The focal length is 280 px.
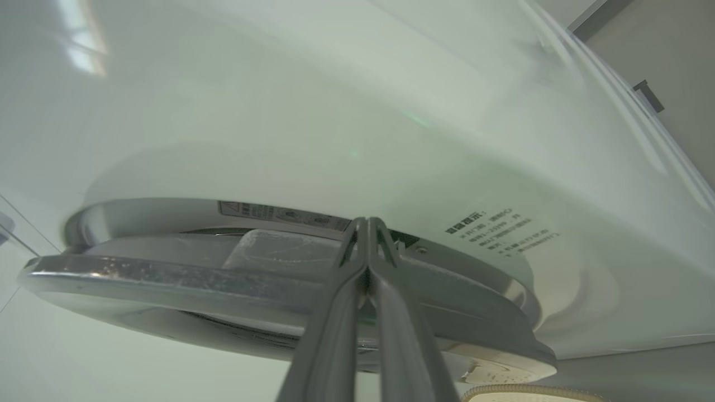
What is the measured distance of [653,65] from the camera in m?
0.502

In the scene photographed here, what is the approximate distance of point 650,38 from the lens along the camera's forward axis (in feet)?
1.548

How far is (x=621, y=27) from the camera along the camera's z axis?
0.466 m

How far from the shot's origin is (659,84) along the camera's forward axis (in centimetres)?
48.0

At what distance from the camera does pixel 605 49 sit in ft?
1.649
